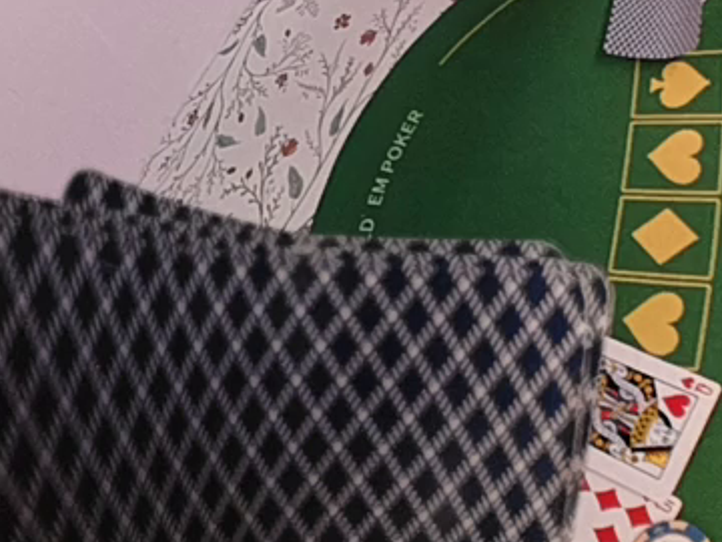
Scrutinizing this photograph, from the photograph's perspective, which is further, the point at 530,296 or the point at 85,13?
the point at 85,13

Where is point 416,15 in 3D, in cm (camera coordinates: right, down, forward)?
(4.3, -19.1, 48.8)

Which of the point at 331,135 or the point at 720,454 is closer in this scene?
the point at 720,454

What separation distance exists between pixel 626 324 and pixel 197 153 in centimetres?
40.2

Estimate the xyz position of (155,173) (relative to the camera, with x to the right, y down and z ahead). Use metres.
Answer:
(-0.192, -0.089, 0.615)

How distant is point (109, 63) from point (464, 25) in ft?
1.06

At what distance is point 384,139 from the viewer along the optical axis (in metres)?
0.46

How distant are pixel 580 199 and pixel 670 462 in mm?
149

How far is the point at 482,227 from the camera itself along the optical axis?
394 mm

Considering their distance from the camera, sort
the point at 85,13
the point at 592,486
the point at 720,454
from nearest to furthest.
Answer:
the point at 720,454, the point at 592,486, the point at 85,13

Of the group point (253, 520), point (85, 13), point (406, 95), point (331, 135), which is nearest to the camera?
point (253, 520)

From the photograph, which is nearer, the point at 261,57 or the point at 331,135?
the point at 331,135

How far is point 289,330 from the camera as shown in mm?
52

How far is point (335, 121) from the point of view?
498 mm

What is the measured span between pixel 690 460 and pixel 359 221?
0.26m

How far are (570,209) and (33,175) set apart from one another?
46.4cm

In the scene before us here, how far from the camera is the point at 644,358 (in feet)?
1.03

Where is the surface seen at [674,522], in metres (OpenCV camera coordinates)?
(0.142, 0.117, 0.278)

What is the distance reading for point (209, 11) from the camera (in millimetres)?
609

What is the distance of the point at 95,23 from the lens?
54.3 cm

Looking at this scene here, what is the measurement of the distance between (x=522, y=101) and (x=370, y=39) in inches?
6.18

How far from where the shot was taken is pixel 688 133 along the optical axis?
33.4 cm

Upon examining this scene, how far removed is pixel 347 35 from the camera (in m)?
0.53
